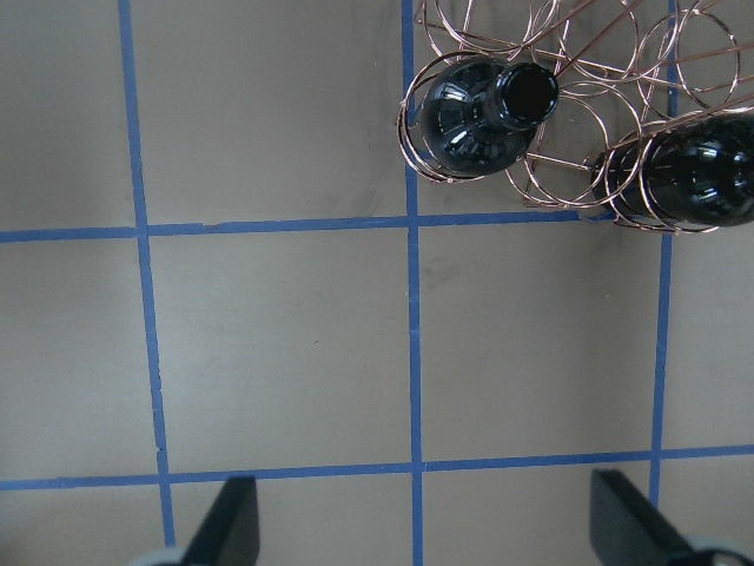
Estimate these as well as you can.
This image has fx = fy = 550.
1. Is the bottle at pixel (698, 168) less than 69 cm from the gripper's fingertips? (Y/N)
Y
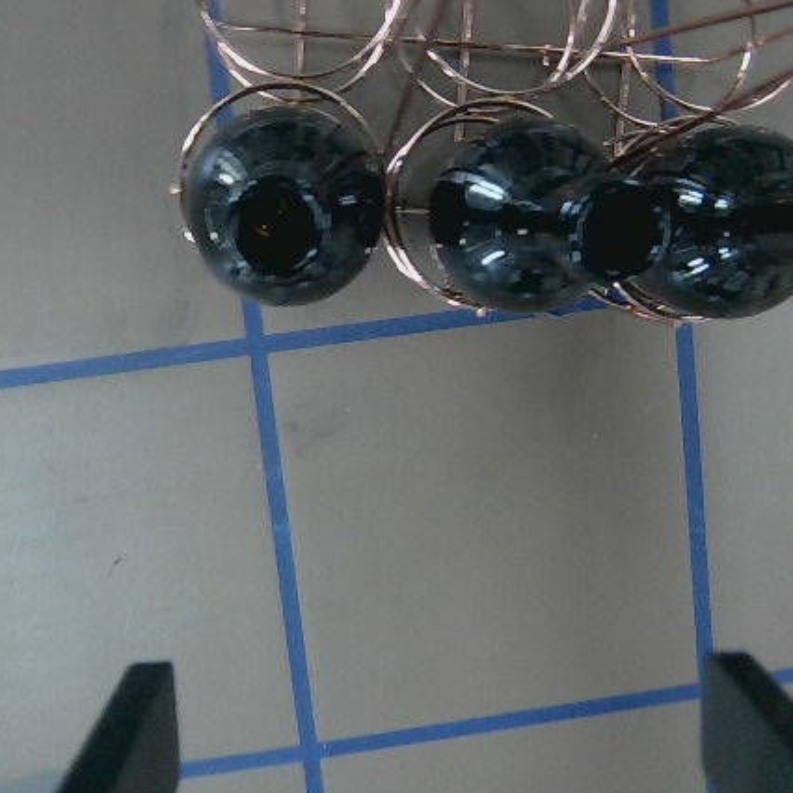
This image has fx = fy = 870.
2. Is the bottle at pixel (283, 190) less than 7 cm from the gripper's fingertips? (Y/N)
N
